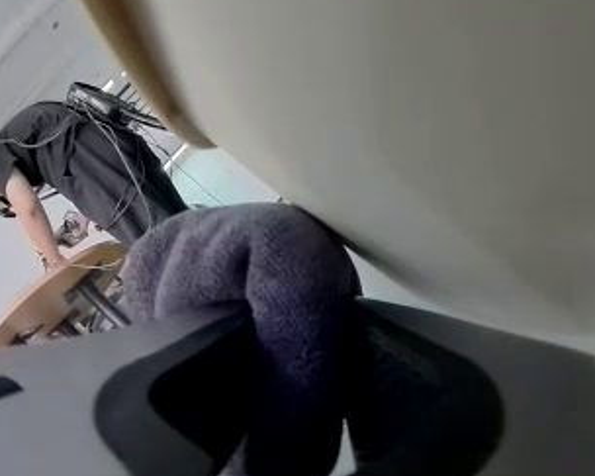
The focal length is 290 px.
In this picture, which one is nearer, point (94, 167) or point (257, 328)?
point (257, 328)

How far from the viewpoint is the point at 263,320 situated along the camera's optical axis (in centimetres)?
9.3

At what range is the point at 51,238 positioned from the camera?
0.961 m

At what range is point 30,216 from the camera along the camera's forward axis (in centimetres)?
87.4

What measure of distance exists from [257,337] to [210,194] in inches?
231.37

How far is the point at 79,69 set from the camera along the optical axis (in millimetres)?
5003

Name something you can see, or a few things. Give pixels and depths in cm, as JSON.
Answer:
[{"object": "dark purple cloth", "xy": [255, 296], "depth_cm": 9.5}]

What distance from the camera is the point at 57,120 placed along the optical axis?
2.881 ft

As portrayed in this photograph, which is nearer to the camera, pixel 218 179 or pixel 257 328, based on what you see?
pixel 257 328

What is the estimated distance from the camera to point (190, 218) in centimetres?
11.0

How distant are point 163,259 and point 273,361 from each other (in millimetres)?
55

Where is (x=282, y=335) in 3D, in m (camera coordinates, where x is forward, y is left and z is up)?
(0.092, 0.004, -0.030)

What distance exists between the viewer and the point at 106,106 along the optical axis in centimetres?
92.2

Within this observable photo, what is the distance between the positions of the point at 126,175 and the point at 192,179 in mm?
4938

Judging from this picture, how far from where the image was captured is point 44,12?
3295mm

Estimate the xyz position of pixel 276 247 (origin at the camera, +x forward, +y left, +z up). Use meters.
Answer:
(0.098, 0.007, -0.003)

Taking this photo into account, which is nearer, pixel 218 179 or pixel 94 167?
pixel 94 167

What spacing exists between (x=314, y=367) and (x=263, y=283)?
3.0 cm
